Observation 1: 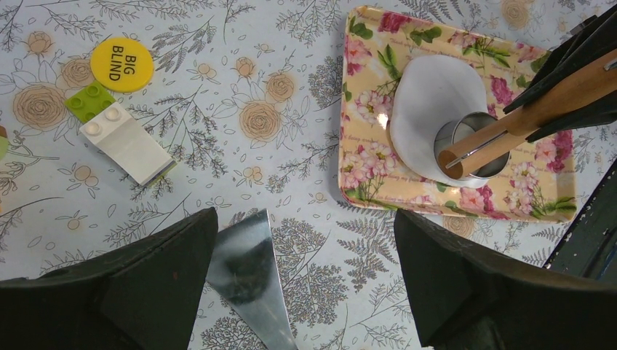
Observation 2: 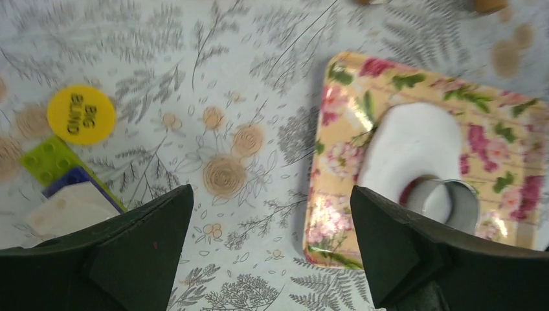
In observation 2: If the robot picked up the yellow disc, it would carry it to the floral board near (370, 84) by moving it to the right in the frame.
